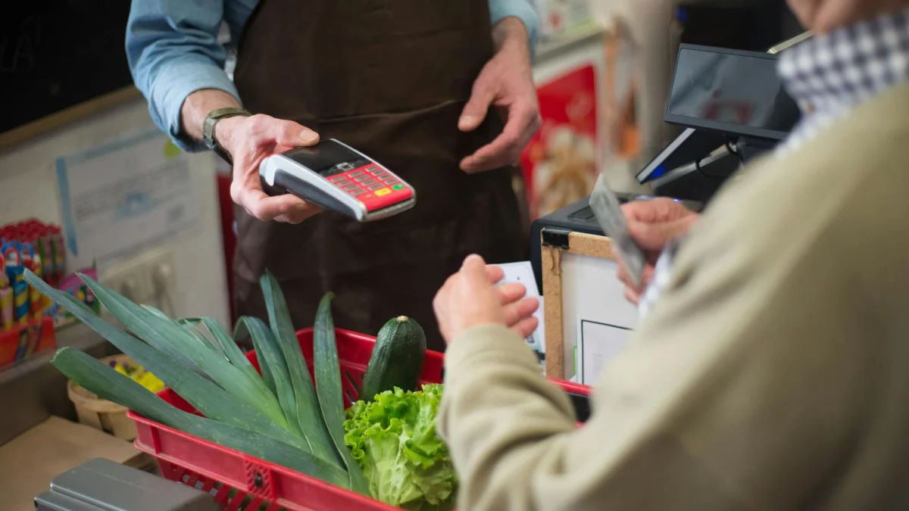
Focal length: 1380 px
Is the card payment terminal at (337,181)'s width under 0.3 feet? yes
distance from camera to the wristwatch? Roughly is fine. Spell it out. five feet
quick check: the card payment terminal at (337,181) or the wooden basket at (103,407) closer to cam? the card payment terminal
